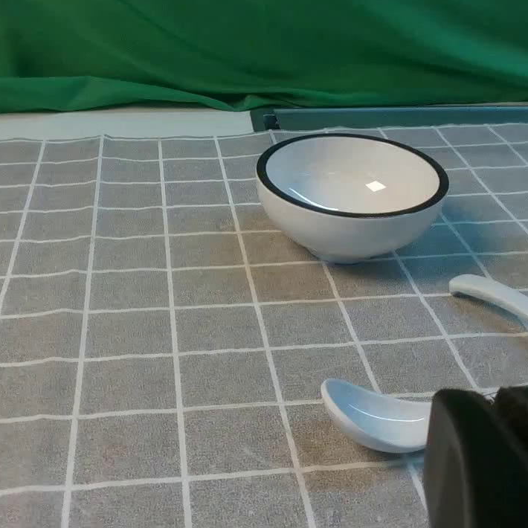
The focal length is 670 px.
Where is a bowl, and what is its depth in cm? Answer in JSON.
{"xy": [352, 188], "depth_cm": 44.5}
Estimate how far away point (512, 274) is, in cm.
41.2
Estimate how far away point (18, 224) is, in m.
0.455
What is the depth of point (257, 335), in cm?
36.1
